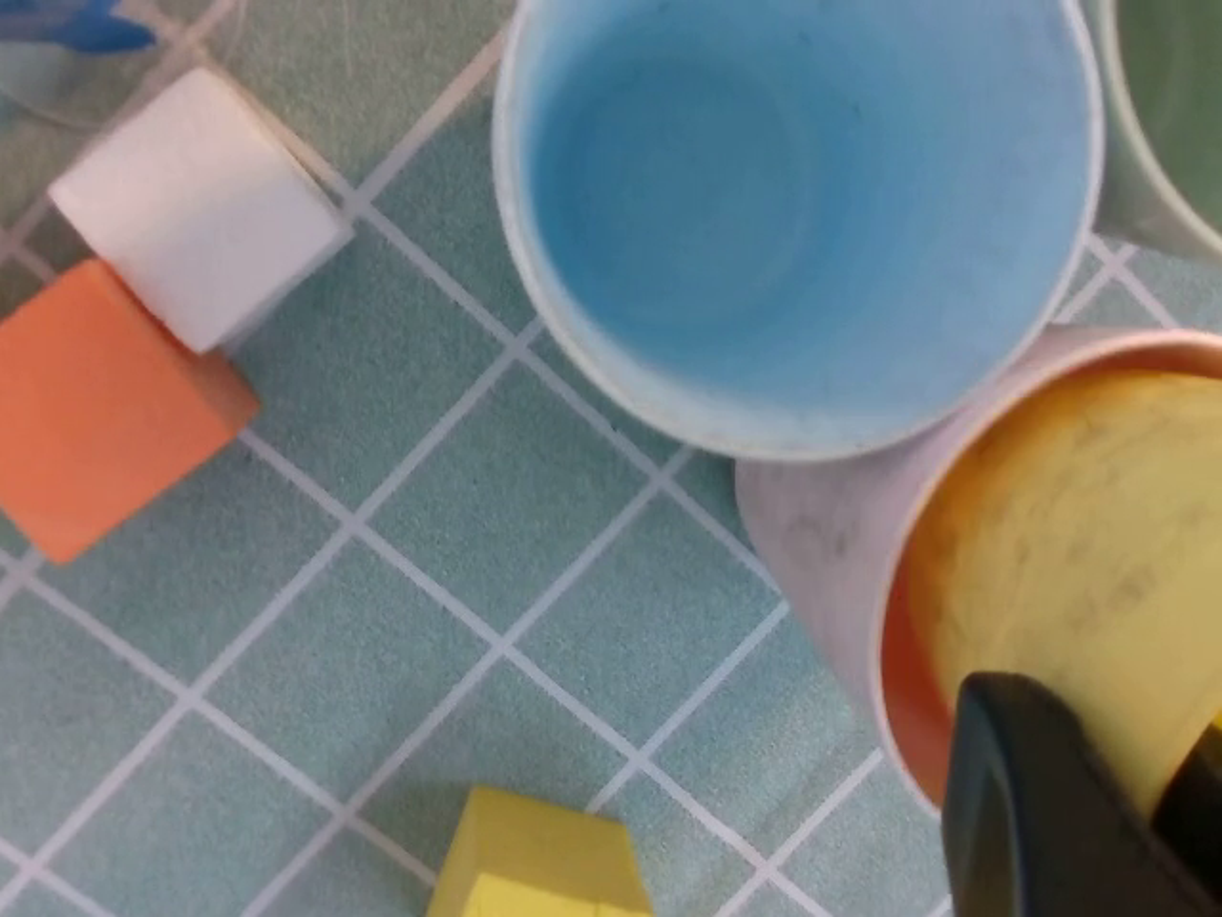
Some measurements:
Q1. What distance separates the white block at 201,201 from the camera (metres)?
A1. around 0.190m

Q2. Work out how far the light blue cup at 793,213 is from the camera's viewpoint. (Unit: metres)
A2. around 0.222m

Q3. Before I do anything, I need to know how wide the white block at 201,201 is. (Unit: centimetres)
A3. around 3.3cm

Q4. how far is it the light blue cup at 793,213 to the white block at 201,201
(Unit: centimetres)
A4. around 10.6cm

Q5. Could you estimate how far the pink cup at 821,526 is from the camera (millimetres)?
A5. around 168mm

